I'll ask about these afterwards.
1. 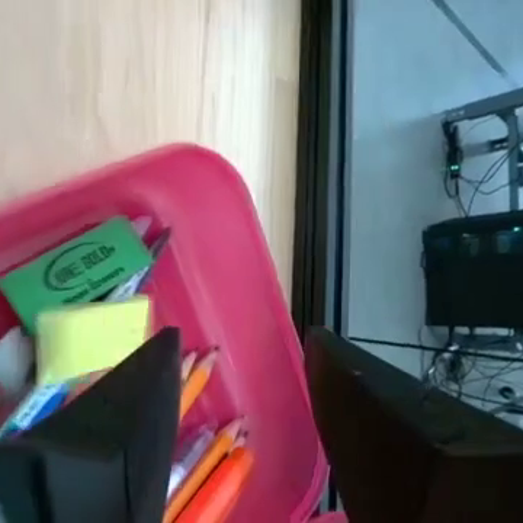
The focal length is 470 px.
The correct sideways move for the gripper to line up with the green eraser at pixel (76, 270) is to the left.
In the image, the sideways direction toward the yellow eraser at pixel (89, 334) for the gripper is left.
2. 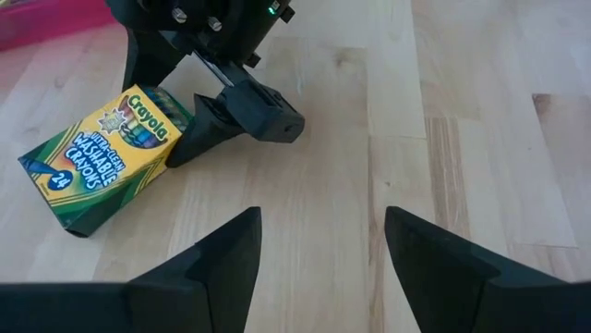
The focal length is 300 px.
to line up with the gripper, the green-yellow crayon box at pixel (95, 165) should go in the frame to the right.
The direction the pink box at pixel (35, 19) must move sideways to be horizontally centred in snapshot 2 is right.
